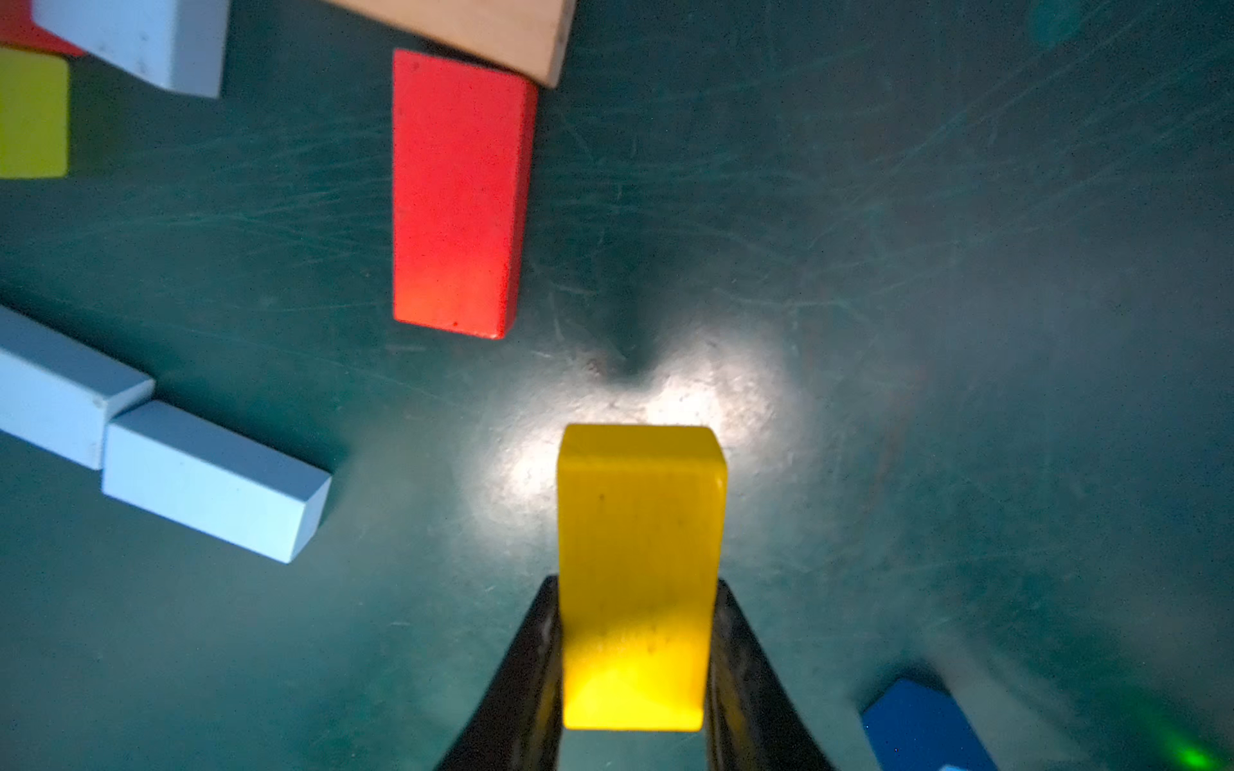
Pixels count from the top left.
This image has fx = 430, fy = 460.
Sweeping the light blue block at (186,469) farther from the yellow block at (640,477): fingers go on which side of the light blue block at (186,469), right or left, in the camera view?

right

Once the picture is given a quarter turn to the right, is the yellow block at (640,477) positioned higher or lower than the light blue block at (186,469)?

lower

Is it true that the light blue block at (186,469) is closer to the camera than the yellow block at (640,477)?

no

